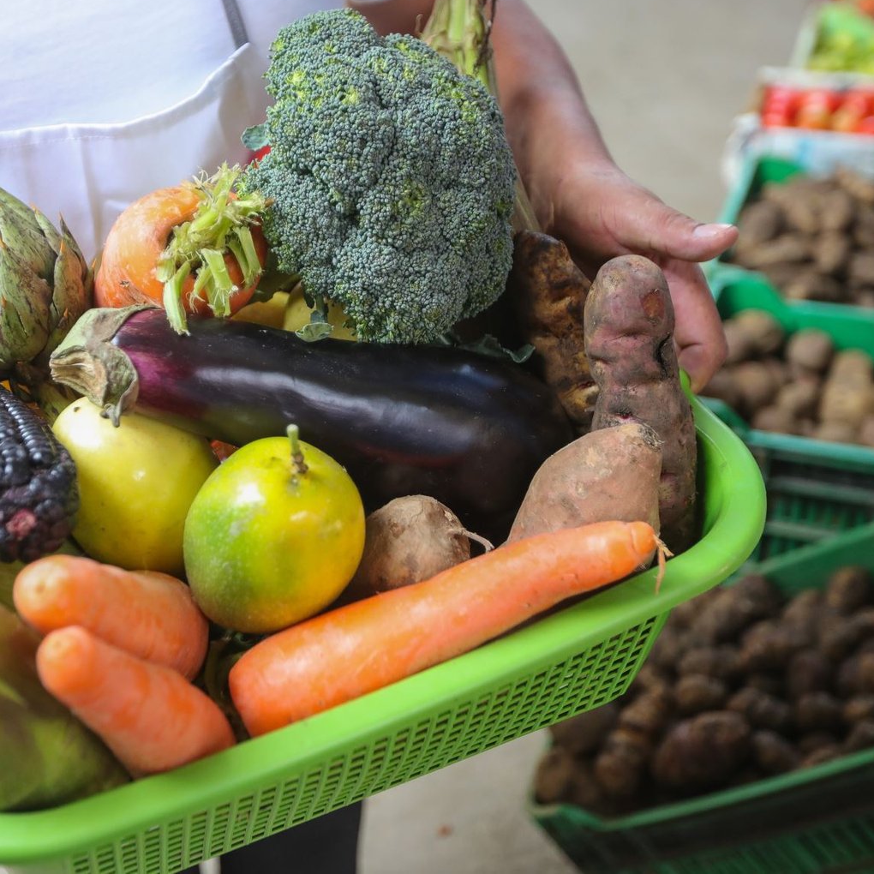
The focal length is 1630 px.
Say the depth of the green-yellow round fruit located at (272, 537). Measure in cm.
Depth: 59.8 cm.
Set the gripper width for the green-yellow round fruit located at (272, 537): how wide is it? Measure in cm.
6.6 cm
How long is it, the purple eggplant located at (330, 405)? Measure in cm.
I'd guess 20.6 cm.
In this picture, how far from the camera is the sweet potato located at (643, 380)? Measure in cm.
Roughly 65.3 cm from the viewpoint.
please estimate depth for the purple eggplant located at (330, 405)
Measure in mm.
Depth: 658 mm.
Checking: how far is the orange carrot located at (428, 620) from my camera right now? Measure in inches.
23.6 in or so.
